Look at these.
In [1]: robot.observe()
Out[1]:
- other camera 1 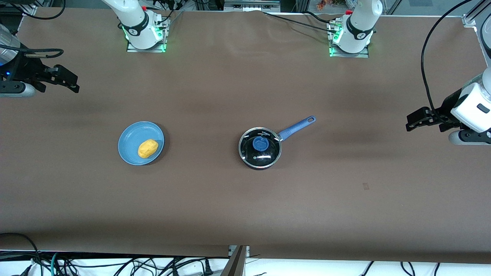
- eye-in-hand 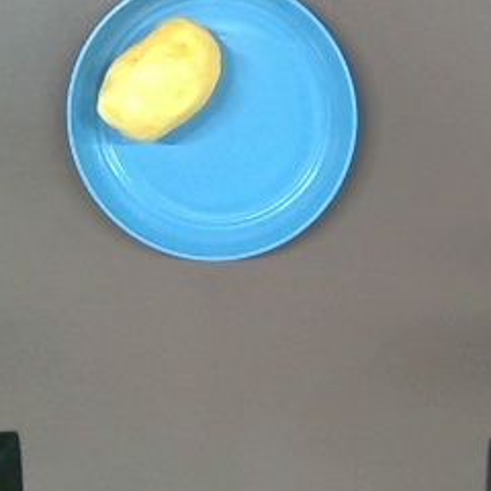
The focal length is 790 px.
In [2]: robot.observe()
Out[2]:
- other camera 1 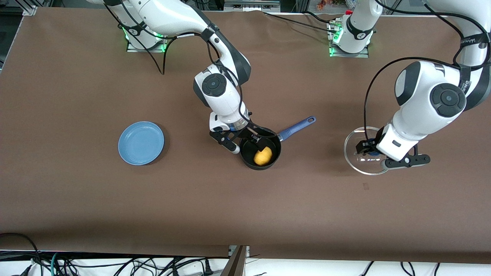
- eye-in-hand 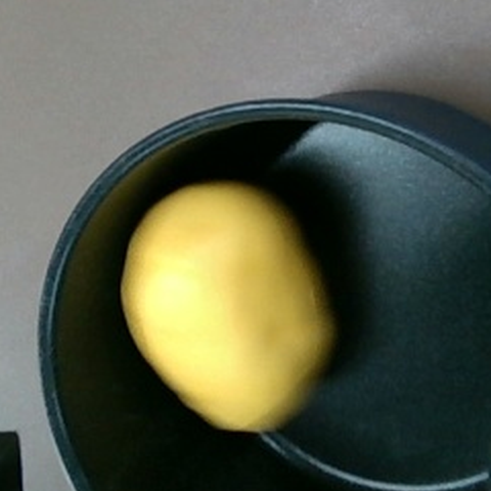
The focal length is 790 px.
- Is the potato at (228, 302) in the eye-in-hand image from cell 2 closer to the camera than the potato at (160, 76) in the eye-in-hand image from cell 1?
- yes
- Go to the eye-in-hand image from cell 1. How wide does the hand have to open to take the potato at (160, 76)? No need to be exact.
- 6 cm
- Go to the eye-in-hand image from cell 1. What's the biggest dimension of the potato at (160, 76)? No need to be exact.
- 9 cm
